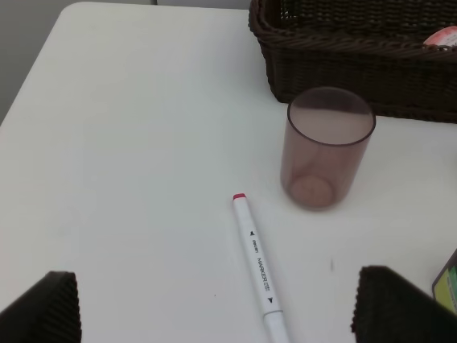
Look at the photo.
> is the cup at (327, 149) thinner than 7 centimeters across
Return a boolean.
true
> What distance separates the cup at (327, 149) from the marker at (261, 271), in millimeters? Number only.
101
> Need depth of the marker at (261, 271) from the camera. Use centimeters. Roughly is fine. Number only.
36
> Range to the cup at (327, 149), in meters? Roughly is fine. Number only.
0.34
